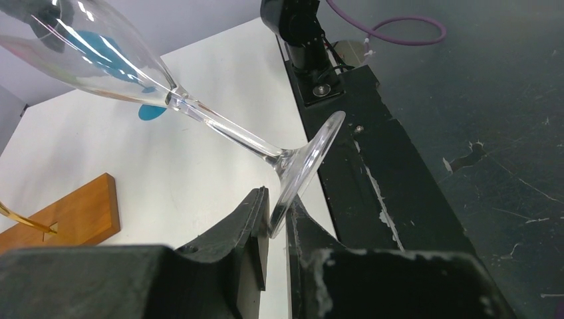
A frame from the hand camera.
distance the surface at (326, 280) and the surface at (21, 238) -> About 63.0 centimeters apart.
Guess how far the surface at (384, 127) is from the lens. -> About 41.7 centimeters.
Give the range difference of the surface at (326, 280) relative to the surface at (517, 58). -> Estimated -39.3 centimeters.
